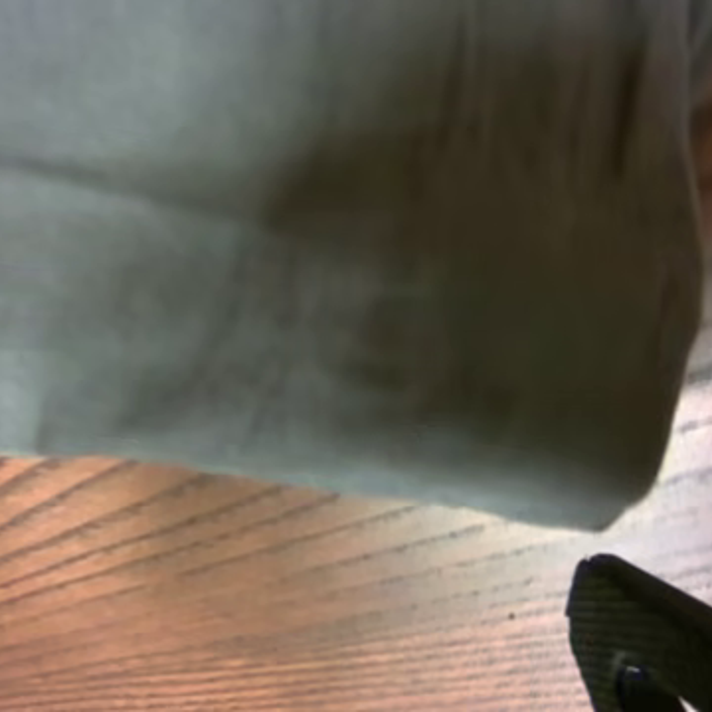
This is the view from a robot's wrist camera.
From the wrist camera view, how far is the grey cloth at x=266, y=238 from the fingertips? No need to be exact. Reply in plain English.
My estimate: 5 cm.
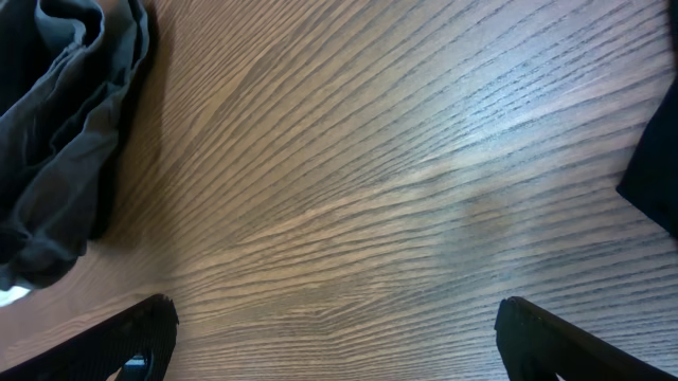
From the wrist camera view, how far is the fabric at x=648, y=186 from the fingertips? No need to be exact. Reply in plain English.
My estimate: 15 cm.
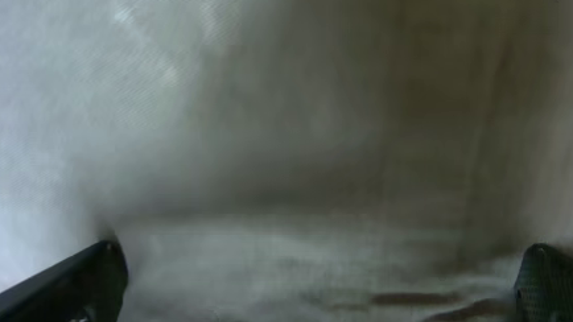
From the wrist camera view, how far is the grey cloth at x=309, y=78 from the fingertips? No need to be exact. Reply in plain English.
My estimate: 4 cm.
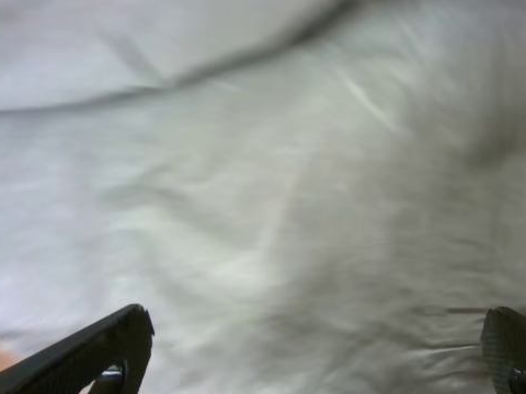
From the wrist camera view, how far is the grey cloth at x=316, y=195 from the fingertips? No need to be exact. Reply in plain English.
My estimate: 10 cm.
